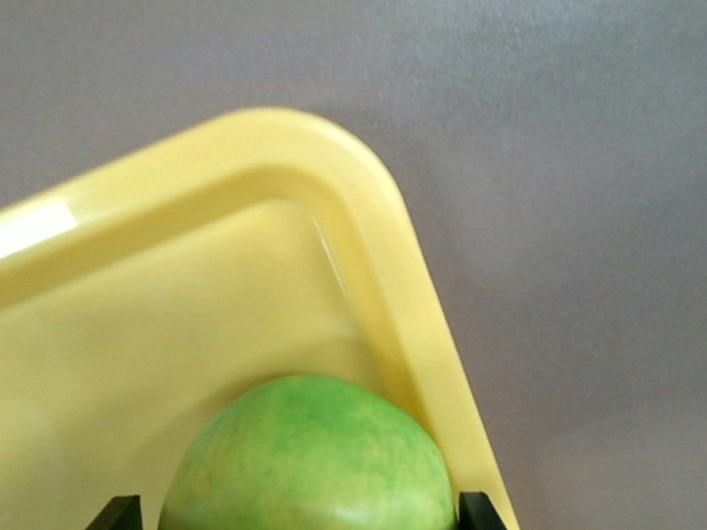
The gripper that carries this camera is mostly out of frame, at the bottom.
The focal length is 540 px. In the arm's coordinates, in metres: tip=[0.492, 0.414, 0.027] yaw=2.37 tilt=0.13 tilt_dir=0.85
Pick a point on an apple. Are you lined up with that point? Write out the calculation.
Apple: pixel (307, 527)
Spot straight below the gripper: (301, 504)
Gap right in the picture ≈ 0.004 m
Gap up in the picture ≈ 0.022 m (measured parallel to the ground, though from here the point appears below the landing spot)
Picture right, in the arm's axes = (cos(yaw), sin(yaw)) = (cos(2.37), sin(2.37)) = (-0.717, 0.697)
Picture up, in the arm's axes = (-sin(yaw), cos(yaw)) = (-0.697, -0.717)
Move = gap right × picture right + gap up × picture up = 0.004 × (-0.717, 0.697) + 0.022 × (-0.697, -0.717) = (-0.018, -0.013) m
Goal = tip + move = (0.492, 0.414) + (-0.018, -0.013) = (0.474, 0.401) m
Length of the move = √((-0.018)² + (-0.013)²) = 0.022 m
Lined up (within 0.02 m)? 0.022 ≥ 0.02, so no
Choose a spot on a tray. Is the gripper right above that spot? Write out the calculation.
Tray: pixel (75, 330)
Spot straight below the gripper: (301, 504)
Gap right in the picture ≈ -0.072 m
Gap up in the picture ≈ 0.050 m
Picture right, in the arm's axes = (cos(yaw), sin(yaw)) = (cos(2.37), sin(2.37)) = (-0.717, 0.697)
Picture up, in the arm's axes = (-sin(yaw), cos(yaw)) = (-0.697, -0.717)
Move = gap right × picture right + gap up × picture up = -0.072 × (-0.717, 0.697) + 0.050 × (-0.697, -0.717) = (0.017, -0.086) m
Goal = tip + move = (0.492, 0.414) + (0.017, -0.086) = (0.509, 0.328) m
Length of the move = √(0.017² + (-0.086)²) = 0.088 m
Lined up (within 0.02 m)? 0.088 ≥ 0.02, so no
